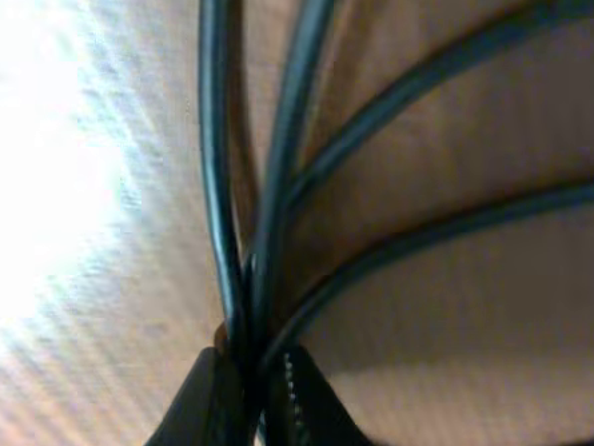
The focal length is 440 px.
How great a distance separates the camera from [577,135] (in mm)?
80

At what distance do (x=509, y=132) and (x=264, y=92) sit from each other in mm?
43

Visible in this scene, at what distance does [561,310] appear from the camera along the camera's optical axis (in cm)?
9.8

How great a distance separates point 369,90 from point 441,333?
57 mm

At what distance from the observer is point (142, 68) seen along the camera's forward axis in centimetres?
6.8

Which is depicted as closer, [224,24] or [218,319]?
[224,24]

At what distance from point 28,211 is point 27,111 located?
0.020 meters

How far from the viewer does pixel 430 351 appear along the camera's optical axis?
0.102 metres

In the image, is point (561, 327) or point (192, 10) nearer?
point (192, 10)

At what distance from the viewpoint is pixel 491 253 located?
0.090 metres

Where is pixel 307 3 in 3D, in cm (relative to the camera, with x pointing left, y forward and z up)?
(-0.2, 6.5, 3.3)

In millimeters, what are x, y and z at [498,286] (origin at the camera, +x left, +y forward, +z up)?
(-41, 94, -13)

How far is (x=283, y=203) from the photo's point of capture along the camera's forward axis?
79 mm

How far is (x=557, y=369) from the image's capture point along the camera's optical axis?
107 mm

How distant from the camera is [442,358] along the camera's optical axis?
10.3cm

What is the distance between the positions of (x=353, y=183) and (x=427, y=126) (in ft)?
0.052

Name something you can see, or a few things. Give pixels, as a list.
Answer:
- long black cable (212, 135)
